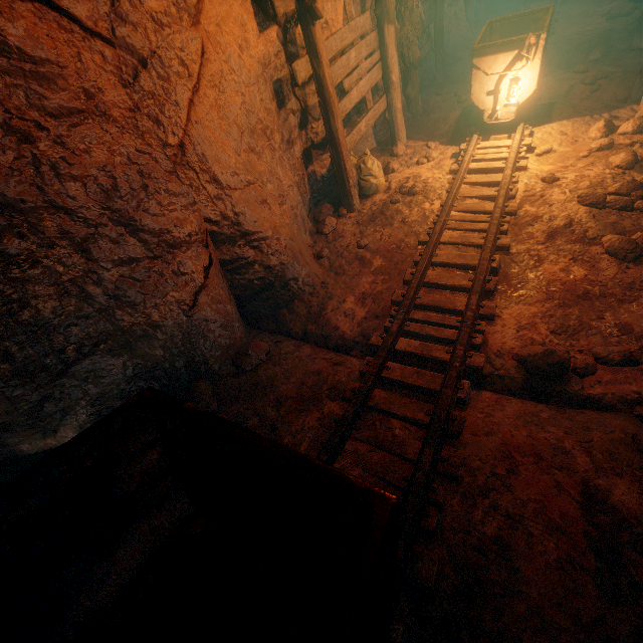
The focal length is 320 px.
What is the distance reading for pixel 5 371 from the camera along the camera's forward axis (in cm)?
265

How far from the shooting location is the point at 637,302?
3.27 meters

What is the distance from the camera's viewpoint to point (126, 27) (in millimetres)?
2686

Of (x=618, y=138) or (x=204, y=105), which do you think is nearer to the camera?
(x=204, y=105)

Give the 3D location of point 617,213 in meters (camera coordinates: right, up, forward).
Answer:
(3.67, 1.34, 3.99)

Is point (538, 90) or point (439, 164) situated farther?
point (538, 90)

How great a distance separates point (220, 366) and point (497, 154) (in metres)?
5.80

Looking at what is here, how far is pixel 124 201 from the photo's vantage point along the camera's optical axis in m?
2.94

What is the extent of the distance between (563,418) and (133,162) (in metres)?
4.40

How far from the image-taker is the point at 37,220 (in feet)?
8.33

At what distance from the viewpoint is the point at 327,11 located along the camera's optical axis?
15.6 ft

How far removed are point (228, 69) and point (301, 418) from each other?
386 centimetres

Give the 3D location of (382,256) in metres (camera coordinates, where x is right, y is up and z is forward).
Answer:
(0.92, 0.98, 4.87)

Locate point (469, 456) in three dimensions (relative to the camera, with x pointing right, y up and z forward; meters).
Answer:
(1.16, -1.06, 2.52)

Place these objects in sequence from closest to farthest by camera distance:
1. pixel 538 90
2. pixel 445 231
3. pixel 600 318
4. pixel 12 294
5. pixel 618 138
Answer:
pixel 12 294 → pixel 600 318 → pixel 445 231 → pixel 618 138 → pixel 538 90

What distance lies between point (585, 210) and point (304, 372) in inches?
163

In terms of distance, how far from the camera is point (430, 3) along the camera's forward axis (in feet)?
26.0

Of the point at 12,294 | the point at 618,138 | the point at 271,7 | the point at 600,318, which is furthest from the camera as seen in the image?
the point at 618,138

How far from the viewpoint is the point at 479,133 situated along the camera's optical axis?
20.5 feet

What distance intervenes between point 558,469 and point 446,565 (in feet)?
3.58

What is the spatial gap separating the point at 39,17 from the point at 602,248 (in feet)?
18.6

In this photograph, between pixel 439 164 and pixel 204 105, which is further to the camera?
pixel 439 164

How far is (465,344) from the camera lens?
323 centimetres
